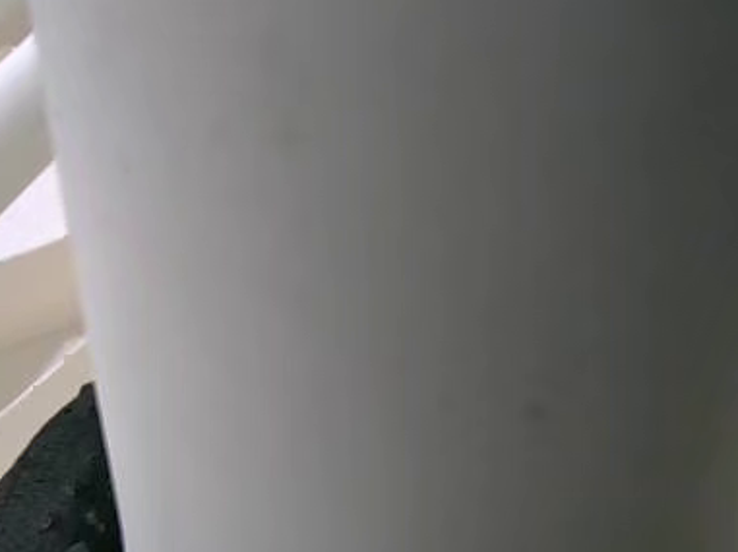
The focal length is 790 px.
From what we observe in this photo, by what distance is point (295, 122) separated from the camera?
0.047m

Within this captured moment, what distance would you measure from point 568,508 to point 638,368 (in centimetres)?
1.1

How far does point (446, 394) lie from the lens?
51 millimetres

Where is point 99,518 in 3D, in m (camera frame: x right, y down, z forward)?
(-0.023, 0.020, 0.064)

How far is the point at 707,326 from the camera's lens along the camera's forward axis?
0.052 meters

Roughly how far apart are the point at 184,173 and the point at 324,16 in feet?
0.043

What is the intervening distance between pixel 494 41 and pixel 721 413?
0.100ft

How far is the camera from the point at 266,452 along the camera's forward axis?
0.177 feet

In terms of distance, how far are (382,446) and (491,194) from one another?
1.8 cm

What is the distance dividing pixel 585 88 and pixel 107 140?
0.104ft

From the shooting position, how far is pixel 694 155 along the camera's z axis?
0.155ft

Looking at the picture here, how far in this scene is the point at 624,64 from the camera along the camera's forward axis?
0.045 meters

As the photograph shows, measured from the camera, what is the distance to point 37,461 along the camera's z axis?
0.067 m

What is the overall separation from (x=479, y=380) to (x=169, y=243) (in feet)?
0.073

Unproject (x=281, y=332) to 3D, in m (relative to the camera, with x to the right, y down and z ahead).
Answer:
(-0.006, 0.004, 0.051)

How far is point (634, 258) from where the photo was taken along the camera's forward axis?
0.049 m

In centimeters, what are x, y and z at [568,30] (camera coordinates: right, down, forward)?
(1.1, -1.3, 4.5)

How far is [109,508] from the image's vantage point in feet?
0.213
